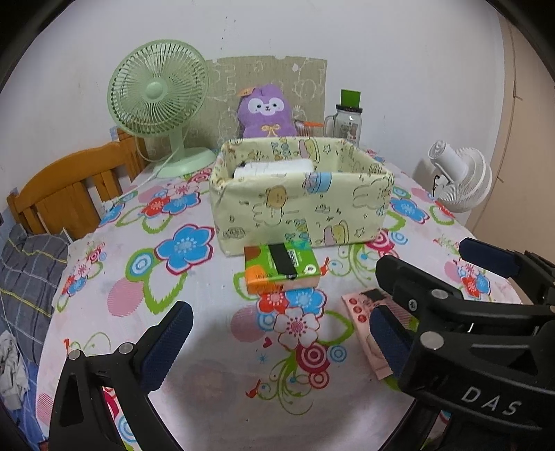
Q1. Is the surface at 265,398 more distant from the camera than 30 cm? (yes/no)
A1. no

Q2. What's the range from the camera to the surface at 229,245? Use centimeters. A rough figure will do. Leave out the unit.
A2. 23

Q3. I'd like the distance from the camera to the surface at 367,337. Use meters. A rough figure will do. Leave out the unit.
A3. 0.16

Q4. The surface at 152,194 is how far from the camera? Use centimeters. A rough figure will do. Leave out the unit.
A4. 37

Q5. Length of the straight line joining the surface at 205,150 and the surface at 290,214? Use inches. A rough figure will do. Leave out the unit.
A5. 17

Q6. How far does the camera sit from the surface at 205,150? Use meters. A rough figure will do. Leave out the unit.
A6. 0.51

